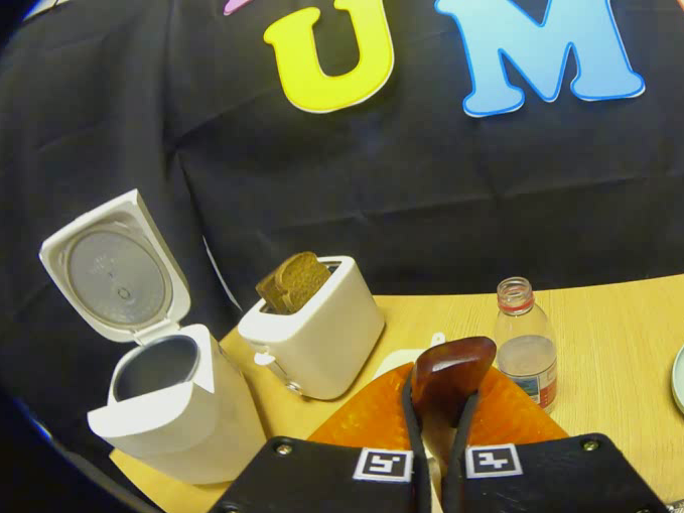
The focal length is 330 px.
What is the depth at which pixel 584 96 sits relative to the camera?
0.369m

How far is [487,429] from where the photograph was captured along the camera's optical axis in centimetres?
8.2

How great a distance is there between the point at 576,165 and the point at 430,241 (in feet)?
1.126

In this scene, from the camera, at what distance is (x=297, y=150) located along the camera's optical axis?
0.711m

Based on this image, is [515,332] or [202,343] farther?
[202,343]

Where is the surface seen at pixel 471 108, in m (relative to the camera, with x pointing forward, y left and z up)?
(0.491, -0.221, 0.303)

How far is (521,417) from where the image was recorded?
83mm

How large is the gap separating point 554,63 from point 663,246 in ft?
1.505

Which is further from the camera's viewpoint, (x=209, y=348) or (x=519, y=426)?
(x=209, y=348)

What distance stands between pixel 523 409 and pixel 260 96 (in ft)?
2.714

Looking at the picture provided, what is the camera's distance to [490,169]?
0.526m

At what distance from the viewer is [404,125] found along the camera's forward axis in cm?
56.8

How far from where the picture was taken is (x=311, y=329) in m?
0.410

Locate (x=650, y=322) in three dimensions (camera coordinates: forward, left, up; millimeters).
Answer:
(294, -419, -127)

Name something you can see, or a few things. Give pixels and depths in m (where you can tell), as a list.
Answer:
- clear plastic bottle [526,354]
- white rice cooker [174,404]
- dark wooden spoon [447,374]: 0.095 m

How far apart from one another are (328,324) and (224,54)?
79.8cm

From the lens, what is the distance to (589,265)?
50.1 centimetres

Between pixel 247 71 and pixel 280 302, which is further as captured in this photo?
pixel 247 71
